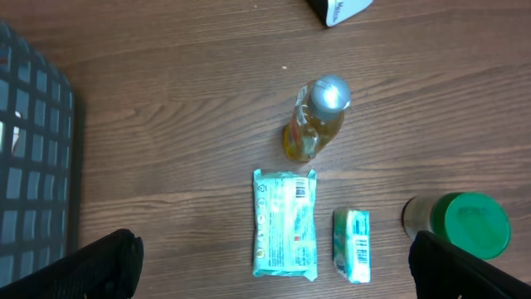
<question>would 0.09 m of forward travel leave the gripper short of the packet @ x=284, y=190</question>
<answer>Yes.</answer>
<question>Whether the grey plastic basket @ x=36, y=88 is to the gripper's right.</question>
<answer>No.</answer>
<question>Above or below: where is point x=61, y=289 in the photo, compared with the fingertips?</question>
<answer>Below.</answer>
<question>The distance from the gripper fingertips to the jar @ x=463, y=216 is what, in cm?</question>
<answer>26.3 cm.</answer>
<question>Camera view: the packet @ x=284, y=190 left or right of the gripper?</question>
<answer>Right.</answer>
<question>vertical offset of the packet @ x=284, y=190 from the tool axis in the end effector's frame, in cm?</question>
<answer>Down: 11.4 cm.</answer>
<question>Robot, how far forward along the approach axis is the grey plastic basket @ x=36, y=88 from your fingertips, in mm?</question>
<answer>197 mm.</answer>
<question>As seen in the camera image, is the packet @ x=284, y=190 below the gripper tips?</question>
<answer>No.</answer>
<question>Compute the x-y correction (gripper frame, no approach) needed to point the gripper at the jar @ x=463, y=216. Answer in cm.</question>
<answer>Right: 19.7 cm, down: 10.4 cm.</answer>
